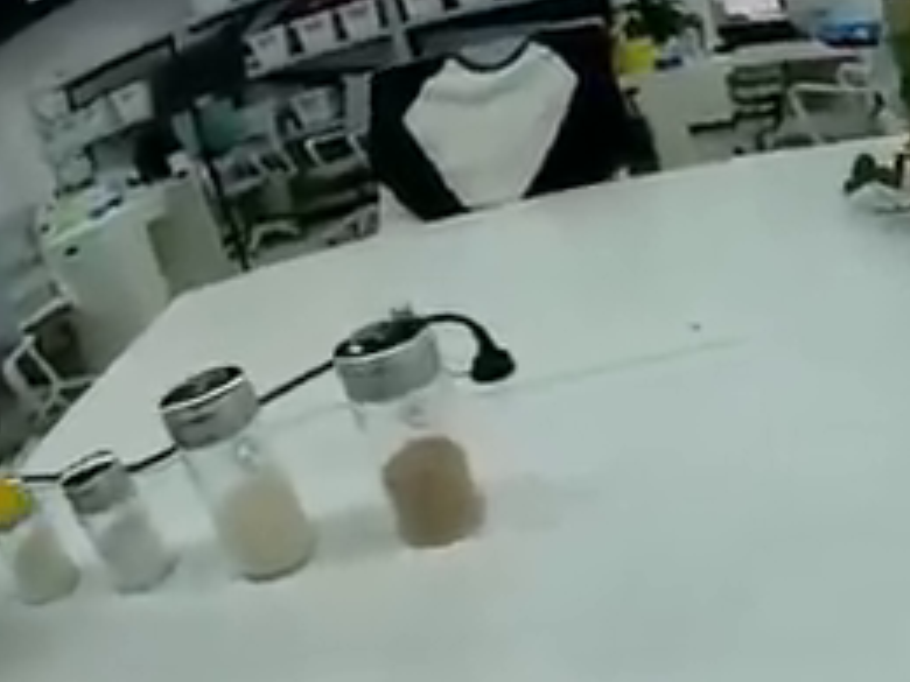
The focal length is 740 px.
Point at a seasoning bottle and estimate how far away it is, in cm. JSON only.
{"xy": [393, 375], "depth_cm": 37.3}
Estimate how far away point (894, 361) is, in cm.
44.6
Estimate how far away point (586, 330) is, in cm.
61.7
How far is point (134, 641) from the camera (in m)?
0.414
